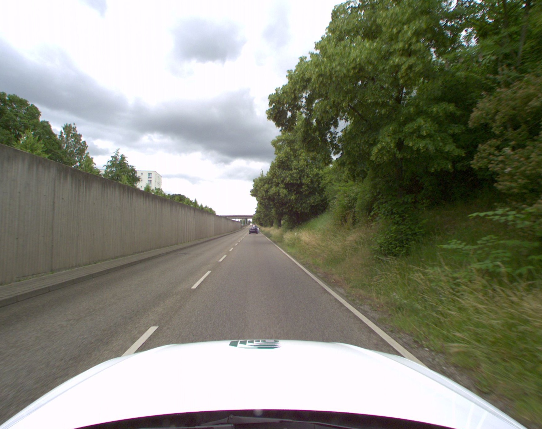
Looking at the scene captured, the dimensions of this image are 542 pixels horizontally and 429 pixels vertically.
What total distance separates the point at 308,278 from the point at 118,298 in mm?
5138

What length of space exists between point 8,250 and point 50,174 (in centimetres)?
258

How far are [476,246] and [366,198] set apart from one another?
7191 mm

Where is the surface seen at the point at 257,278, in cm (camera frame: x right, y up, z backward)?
(-45, -186, -891)

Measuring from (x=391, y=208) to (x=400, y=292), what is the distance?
399cm

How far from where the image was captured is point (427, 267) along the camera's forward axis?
6.44 metres

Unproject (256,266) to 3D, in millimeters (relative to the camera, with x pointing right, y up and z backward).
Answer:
(-589, -1972, -11456)

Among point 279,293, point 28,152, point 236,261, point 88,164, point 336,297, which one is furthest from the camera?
point 88,164

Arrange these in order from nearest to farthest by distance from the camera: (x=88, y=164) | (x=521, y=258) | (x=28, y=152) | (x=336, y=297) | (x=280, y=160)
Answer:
(x=521, y=258), (x=336, y=297), (x=28, y=152), (x=280, y=160), (x=88, y=164)

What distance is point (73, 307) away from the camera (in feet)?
18.5

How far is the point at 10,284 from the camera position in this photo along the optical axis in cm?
683

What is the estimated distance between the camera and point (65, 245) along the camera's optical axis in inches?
361

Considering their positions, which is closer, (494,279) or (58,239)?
(494,279)

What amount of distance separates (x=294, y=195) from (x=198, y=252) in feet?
38.0

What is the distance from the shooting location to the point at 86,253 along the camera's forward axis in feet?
34.3

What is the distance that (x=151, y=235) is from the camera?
17233mm

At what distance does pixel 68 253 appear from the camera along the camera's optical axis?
9393mm

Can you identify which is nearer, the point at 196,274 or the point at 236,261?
the point at 196,274

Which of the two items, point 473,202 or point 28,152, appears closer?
point 28,152

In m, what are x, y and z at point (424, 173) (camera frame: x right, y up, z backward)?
(5.29, 1.39, -11.09)

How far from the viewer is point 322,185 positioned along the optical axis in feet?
85.4

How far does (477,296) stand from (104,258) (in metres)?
12.1

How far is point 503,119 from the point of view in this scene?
5.68 metres
